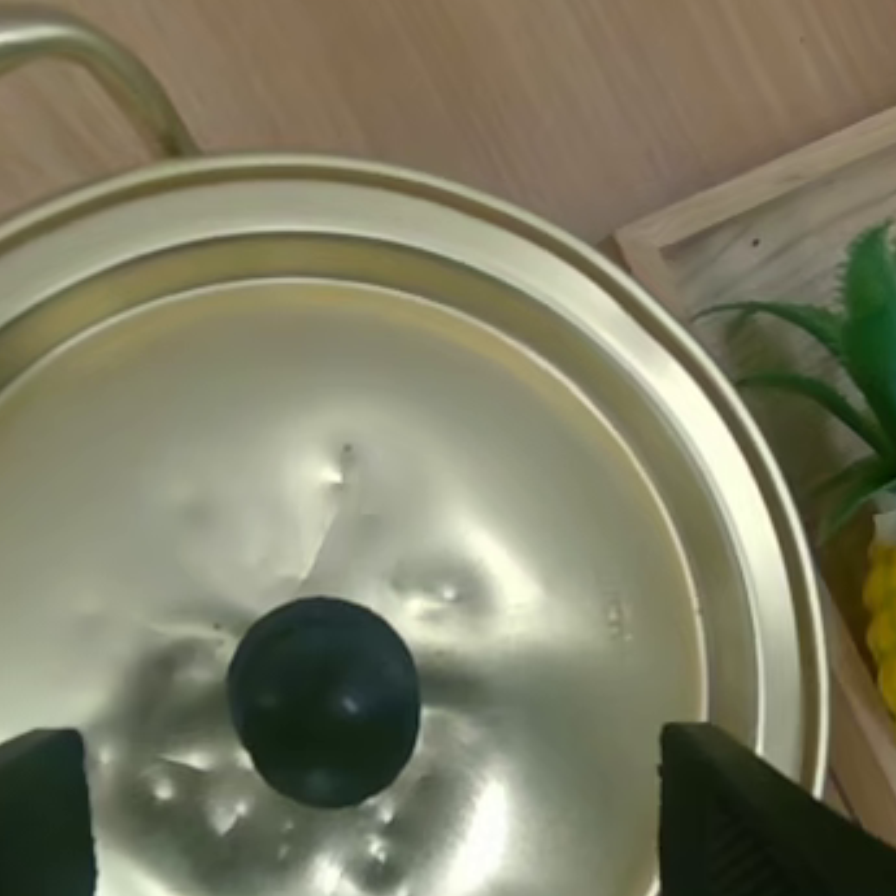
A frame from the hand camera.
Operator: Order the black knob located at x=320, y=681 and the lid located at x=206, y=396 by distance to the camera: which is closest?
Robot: Should be the black knob.
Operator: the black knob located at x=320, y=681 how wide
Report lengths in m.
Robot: 0.025 m
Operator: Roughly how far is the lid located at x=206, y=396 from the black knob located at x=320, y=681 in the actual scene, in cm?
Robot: approx 5.2 cm
